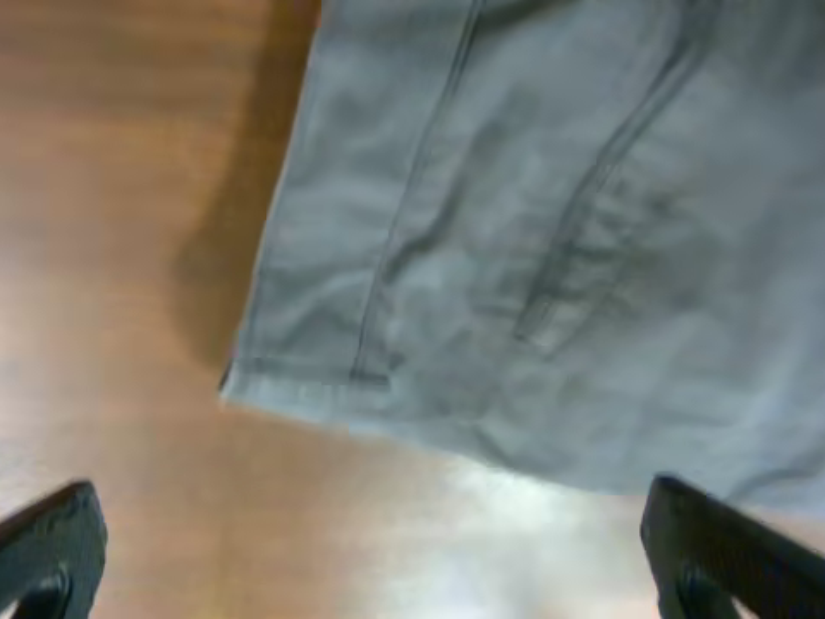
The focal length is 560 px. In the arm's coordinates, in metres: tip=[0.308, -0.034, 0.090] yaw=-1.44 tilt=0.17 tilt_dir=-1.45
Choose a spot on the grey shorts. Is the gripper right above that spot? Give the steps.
Grey shorts: at (588, 293)
Spot straight below the gripper: (324, 282)
Error right in the image ≈ 0.095 m
Error up in the image ≈ -0.009 m
Image right, in the arm's axes = (cos(yaw), sin(yaw)) = (cos(-1.44), sin(-1.44)) = (0.130, -0.991)
Image up, in the arm's axes = (-sin(yaw), cos(yaw)) = (0.991, 0.130)
Move = error right × image right + error up × image up = 0.095 × (0.130, -0.991) + (-0.009) × (0.991, 0.130) = (0.003, -0.095) m
Target = tip + move = (0.308, -0.034) + (0.003, -0.095) = (0.311, -0.129) m
Length of the move = √(0.003² + (-0.095)²) = 0.095 m
Lined up (within 0.02 m)? 0.095 ≥ 0.02, so no
